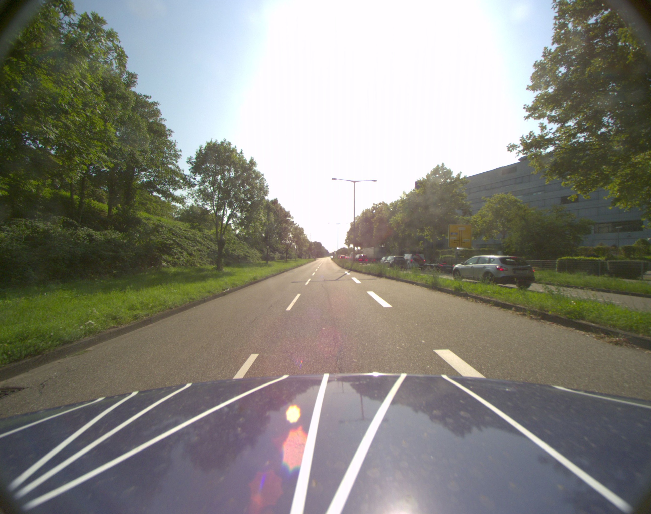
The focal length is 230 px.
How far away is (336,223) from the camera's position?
60.6 metres

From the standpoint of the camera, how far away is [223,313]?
699 centimetres

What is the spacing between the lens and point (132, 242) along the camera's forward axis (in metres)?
13.8

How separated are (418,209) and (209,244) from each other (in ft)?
89.8

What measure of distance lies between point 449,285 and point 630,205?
14629 mm

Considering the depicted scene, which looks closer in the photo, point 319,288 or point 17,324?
point 17,324

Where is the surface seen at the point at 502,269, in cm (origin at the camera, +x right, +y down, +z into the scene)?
(766, 45, 997)

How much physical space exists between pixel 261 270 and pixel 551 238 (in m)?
35.5

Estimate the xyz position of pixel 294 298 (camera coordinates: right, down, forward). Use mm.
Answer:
(-1281, 1569, 9230)

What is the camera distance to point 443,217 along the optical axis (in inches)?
1119

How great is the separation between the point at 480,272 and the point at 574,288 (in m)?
5.30

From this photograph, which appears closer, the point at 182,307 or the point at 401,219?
the point at 182,307

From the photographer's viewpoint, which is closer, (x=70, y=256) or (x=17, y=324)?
(x=17, y=324)

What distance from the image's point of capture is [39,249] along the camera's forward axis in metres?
9.55

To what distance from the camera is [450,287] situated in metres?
9.24

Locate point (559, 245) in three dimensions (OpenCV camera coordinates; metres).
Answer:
(32.79, -2.05, 32.14)

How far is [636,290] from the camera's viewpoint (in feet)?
32.2

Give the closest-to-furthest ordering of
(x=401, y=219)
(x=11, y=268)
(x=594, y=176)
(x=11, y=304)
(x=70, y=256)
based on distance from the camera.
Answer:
1. (x=11, y=304)
2. (x=11, y=268)
3. (x=70, y=256)
4. (x=594, y=176)
5. (x=401, y=219)

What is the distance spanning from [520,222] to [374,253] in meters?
24.4

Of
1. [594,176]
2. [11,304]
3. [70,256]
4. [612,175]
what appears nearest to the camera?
[11,304]

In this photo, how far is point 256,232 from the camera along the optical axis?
20.9 metres

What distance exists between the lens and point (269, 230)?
100 ft

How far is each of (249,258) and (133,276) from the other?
2002cm
